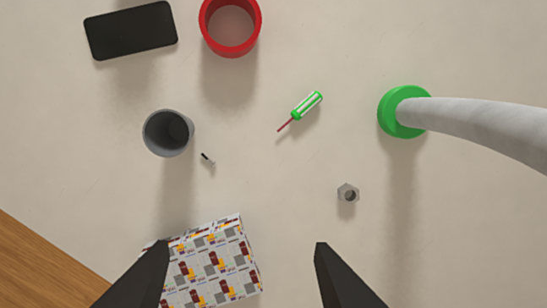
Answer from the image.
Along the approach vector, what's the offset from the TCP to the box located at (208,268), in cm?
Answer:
The box located at (208,268) lies ahead of the gripper tips, along the gripper axis, by 21.8 cm.
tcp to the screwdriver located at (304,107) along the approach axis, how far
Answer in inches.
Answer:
The approach-axis offset between the TCP and the screwdriver located at (304,107) is 13.3 in.
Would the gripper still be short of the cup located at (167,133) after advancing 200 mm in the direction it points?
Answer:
yes
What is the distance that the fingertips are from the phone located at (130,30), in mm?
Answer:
The gap between the jaw tips and the phone located at (130,30) is about 431 mm.
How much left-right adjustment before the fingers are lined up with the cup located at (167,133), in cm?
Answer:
Relative to the jaws, the side-to-side position of the cup located at (167,133) is 12.8 cm to the left.
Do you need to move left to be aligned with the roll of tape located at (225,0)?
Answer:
yes
